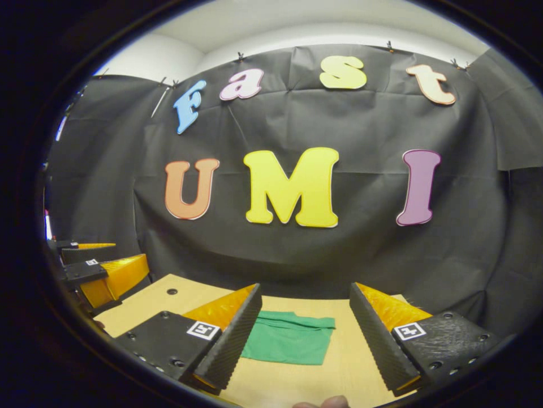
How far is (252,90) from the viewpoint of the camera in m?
0.710

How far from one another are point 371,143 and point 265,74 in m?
0.635

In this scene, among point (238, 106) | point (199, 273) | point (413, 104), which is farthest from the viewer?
point (199, 273)

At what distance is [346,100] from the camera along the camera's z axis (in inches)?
22.19

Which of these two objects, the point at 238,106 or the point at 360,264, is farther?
the point at 238,106

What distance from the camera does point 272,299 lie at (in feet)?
2.143

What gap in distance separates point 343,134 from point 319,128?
0.093m

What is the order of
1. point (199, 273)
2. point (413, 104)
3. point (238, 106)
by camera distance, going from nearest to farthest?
point (413, 104), point (238, 106), point (199, 273)

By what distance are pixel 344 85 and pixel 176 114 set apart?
928 millimetres

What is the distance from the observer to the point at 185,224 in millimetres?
807

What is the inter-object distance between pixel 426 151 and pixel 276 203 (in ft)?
1.999

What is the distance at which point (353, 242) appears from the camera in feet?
1.919

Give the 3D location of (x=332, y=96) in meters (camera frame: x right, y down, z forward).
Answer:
(0.220, -0.498, 0.581)

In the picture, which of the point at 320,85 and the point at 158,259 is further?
the point at 158,259

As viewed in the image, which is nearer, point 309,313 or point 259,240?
point 309,313

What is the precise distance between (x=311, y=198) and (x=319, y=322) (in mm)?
498

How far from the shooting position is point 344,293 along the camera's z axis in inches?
24.43

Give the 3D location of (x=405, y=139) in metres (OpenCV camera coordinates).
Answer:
(0.469, -0.277, 0.489)

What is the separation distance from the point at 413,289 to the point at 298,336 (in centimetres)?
52.6

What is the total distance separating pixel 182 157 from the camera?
822 mm

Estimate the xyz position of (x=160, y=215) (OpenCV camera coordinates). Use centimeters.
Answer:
(-60.1, 5.9, 84.4)

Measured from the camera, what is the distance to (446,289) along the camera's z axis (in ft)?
1.261

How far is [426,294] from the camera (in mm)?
448
